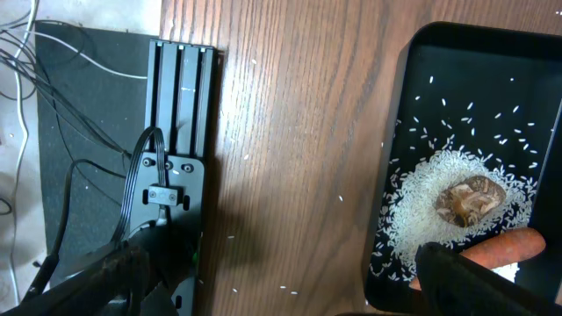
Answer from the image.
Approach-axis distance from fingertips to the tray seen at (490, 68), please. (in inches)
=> 8.3 inches
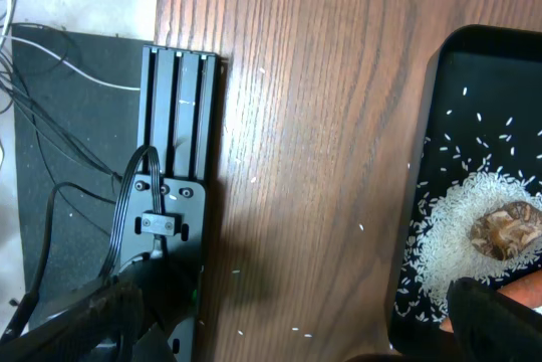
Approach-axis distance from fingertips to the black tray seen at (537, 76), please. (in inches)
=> 8.4 inches
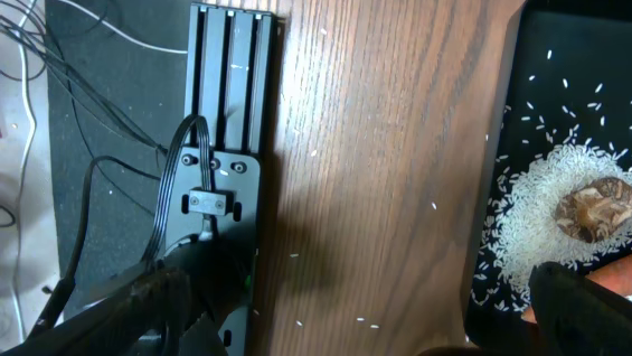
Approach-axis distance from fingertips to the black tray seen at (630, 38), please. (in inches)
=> 8.3 inches
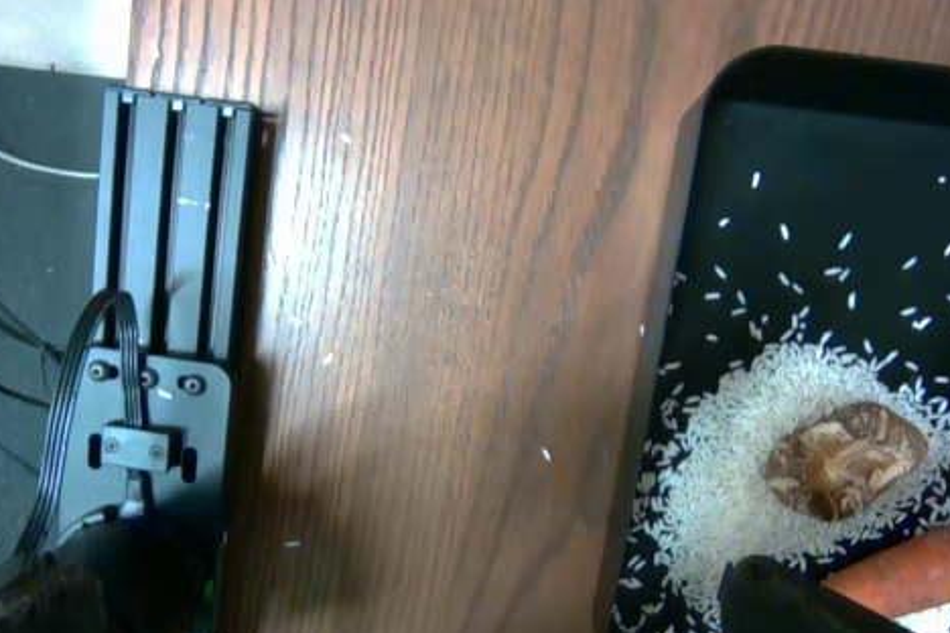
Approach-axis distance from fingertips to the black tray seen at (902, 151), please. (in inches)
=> 8.3 inches
